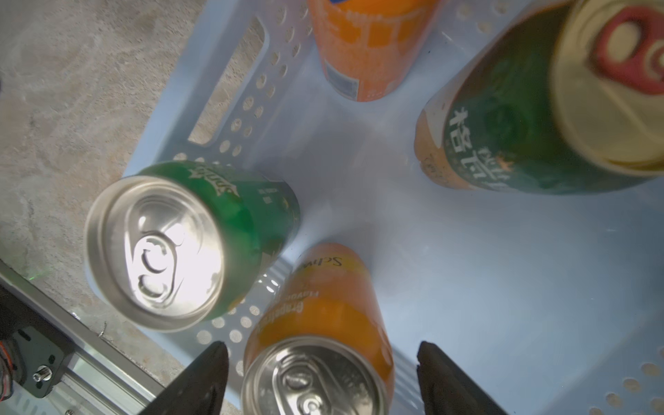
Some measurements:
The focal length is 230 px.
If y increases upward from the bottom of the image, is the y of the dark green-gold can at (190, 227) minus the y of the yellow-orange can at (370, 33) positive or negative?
negative
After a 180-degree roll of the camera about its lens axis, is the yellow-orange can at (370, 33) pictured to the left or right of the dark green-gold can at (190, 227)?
left
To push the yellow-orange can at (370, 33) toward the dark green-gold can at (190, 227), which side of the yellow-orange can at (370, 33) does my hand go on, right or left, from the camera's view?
right
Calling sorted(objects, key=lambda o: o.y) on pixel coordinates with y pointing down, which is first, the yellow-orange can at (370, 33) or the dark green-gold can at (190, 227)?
the yellow-orange can
